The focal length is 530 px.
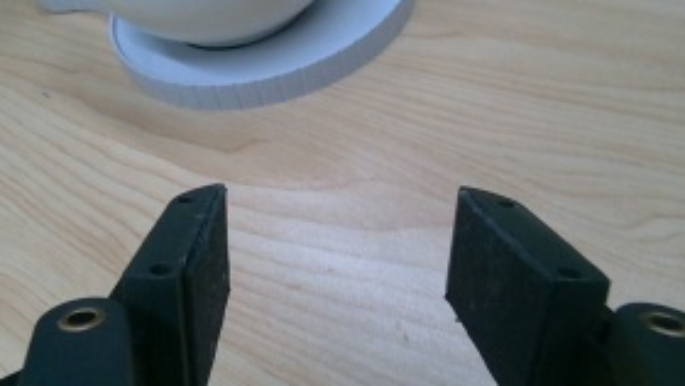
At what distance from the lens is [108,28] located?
0.283 m

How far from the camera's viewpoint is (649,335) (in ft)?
0.225

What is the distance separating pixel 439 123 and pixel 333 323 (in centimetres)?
9.8

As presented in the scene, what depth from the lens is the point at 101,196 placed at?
0.228 m

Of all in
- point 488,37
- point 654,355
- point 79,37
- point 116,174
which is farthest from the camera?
point 79,37

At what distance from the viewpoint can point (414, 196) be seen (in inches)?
8.07

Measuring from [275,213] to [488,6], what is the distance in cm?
15.2

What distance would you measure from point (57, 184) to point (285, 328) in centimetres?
13.6

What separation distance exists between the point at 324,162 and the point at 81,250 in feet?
0.350

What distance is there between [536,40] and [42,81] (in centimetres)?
26.0

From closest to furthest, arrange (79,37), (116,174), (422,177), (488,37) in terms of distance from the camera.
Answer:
(422,177) → (116,174) → (488,37) → (79,37)

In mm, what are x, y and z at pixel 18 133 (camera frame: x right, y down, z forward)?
(-169, -31, 264)

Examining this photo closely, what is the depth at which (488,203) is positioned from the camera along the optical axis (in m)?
0.099

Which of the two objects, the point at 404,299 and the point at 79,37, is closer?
the point at 404,299

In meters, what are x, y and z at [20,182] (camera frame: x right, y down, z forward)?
(-0.153, -0.005, 0.241)

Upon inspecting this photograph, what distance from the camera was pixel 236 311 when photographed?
185 millimetres

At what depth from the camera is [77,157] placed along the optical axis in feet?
0.807

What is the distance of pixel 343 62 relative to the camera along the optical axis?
247 millimetres

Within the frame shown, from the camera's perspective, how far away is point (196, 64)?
0.834 feet

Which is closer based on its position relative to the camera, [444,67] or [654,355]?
[654,355]

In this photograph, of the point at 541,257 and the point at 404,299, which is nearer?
the point at 541,257

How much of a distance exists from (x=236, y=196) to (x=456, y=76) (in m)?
0.111

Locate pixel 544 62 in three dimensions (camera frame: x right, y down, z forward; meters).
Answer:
(0.087, -0.057, 0.240)
